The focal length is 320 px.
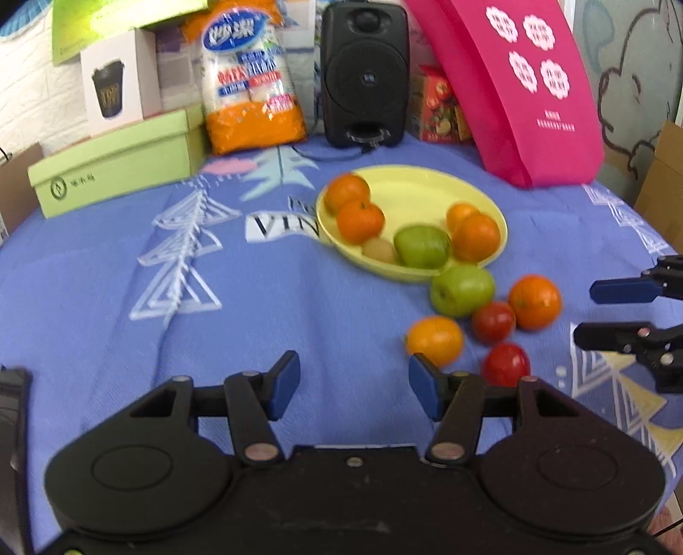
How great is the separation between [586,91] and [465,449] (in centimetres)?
65.2

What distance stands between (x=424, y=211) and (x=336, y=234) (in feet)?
0.34

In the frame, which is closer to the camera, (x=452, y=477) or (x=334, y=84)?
(x=452, y=477)

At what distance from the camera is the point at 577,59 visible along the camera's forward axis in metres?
0.37

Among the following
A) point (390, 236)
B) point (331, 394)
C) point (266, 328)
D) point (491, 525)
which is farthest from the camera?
point (390, 236)

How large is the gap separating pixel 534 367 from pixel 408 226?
0.14 metres

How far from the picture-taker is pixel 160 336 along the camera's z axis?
182 mm

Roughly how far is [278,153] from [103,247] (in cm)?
26.7

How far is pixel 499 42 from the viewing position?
13.39 inches

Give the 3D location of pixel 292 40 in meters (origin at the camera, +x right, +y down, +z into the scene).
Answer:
(-0.099, -0.395, 0.402)

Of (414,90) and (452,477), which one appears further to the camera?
(414,90)

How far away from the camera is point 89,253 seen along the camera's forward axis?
244mm

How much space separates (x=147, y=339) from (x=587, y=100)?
712mm

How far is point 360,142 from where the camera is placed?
1.414ft

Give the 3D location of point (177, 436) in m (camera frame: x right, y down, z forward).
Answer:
(-0.039, 0.034, 0.057)

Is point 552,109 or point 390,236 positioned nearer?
point 390,236

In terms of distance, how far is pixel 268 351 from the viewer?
0.18m

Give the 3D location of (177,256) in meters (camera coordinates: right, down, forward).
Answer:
(-0.151, -0.022, 0.244)

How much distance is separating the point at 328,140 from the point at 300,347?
1.148 feet

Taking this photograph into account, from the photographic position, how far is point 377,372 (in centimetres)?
17.7

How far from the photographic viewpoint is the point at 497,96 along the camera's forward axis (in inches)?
12.95

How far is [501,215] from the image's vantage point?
0.939 ft

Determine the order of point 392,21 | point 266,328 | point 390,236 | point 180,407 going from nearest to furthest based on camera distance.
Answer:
point 180,407
point 266,328
point 390,236
point 392,21
